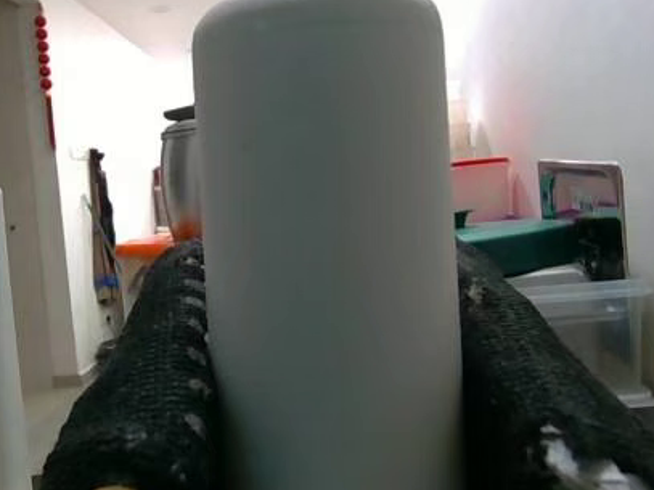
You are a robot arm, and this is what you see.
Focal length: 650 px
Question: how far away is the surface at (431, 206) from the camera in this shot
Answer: 2.7 inches

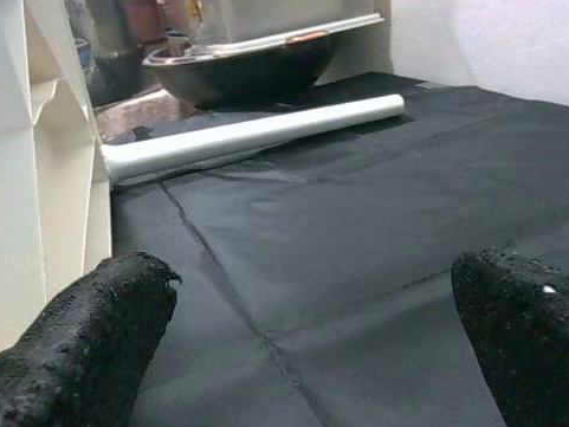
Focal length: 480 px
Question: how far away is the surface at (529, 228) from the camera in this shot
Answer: 14.3 inches

